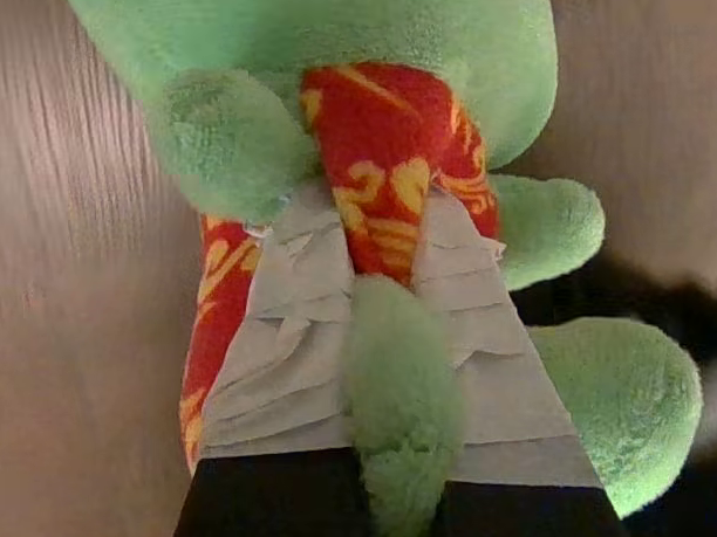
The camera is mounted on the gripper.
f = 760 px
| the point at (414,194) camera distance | 0.115 metres |
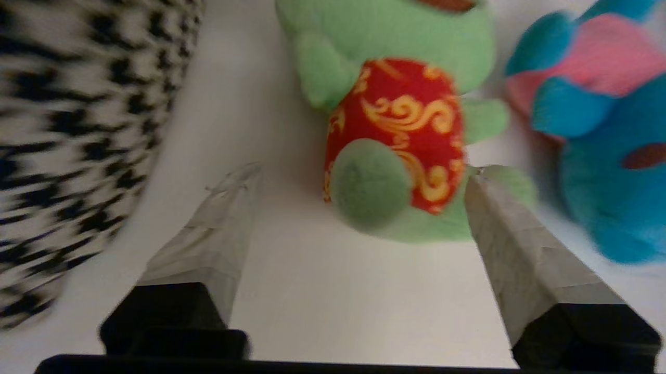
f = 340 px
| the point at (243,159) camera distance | 0.194 metres |
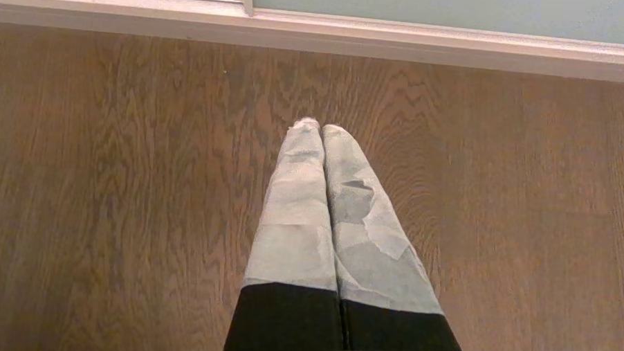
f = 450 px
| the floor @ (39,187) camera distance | 0.593 metres |
